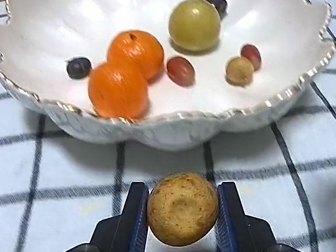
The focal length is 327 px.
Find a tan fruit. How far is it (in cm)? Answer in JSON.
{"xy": [182, 208], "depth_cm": 10.4}
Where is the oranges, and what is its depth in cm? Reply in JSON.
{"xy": [128, 72], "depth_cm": 22.1}
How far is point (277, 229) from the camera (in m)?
0.186
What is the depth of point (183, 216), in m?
0.103
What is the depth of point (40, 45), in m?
0.279
